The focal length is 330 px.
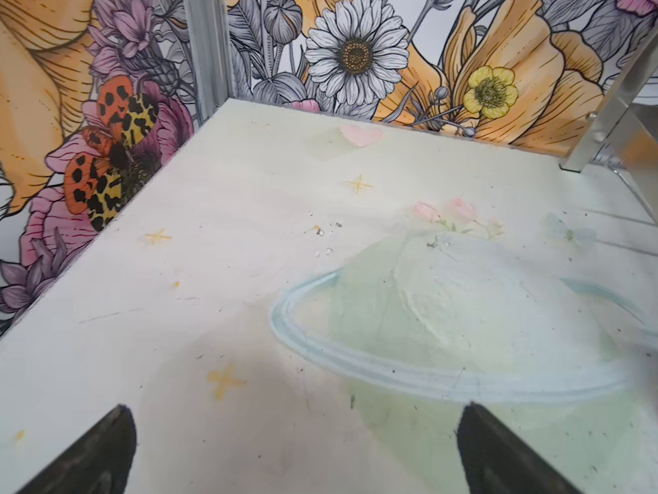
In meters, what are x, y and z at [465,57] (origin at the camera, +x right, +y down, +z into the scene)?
(0.157, -0.207, 0.402)

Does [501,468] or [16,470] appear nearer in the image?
[501,468]

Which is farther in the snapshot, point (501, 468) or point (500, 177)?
point (500, 177)

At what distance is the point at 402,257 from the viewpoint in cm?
28.6

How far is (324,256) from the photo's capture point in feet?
0.91

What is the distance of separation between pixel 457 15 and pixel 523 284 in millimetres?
282

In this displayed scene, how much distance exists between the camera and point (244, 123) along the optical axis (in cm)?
40.5

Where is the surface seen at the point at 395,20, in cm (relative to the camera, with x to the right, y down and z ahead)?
(7.5, -24.6, 39.0)

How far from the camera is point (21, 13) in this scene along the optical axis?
212 mm

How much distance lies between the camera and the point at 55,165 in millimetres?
264

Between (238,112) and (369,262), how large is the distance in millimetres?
270

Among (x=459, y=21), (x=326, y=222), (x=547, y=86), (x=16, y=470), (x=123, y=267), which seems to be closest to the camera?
(x=16, y=470)

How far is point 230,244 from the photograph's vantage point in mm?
278

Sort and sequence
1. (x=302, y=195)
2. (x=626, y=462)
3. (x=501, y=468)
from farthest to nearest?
(x=302, y=195) > (x=626, y=462) > (x=501, y=468)

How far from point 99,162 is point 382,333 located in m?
0.30

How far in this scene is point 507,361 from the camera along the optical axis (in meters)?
0.24

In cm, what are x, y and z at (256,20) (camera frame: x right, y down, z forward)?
(-9.5, -27.5, 41.9)

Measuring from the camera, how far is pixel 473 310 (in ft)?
0.85

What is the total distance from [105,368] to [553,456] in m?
0.27

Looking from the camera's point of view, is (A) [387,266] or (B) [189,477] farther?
(A) [387,266]

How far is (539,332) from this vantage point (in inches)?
9.97

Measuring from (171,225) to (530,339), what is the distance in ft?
0.96

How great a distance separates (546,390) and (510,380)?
2.1cm
